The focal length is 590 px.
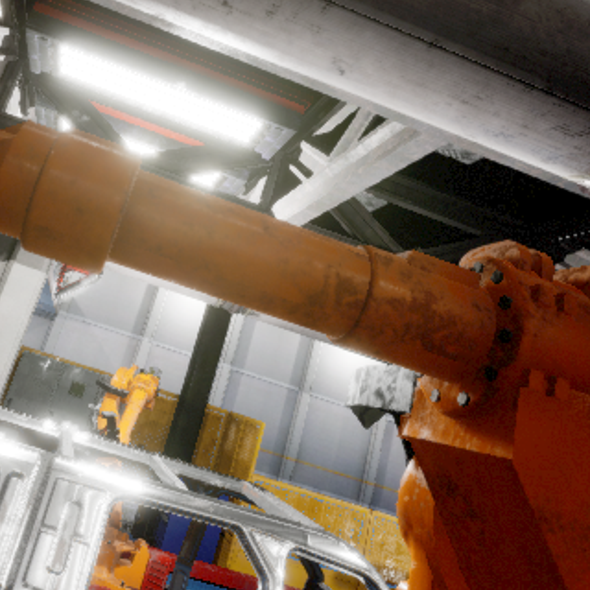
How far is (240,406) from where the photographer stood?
2808 cm

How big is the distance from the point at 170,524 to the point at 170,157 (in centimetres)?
680

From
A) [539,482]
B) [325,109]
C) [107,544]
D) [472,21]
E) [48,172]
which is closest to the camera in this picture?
[48,172]

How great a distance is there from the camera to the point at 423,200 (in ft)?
14.6

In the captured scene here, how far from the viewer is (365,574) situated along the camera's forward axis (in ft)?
10.6

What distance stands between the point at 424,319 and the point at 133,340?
87.9 ft

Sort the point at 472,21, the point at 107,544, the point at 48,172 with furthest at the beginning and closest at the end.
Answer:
the point at 107,544 → the point at 472,21 → the point at 48,172

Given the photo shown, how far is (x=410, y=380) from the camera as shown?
1121mm

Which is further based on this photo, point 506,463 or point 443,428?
point 443,428

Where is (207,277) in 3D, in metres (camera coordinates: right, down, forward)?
(-0.12, -0.03, 0.81)

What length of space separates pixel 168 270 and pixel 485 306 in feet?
1.53

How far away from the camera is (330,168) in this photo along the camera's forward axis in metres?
3.04

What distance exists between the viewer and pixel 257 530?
3053 mm

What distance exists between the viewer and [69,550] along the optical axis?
2606mm

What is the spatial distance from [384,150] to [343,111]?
85 cm

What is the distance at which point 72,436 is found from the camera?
3.97 meters

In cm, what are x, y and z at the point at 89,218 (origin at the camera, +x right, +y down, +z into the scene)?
(-26, -10, 72)

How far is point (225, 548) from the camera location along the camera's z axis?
30.9 ft

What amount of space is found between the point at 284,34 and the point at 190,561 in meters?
3.95

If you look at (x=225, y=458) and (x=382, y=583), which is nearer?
(x=382, y=583)

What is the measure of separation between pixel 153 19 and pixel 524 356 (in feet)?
5.08

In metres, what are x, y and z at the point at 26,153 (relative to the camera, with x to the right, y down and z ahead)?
(-0.35, -0.18, 0.70)

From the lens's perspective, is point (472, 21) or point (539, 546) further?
point (472, 21)
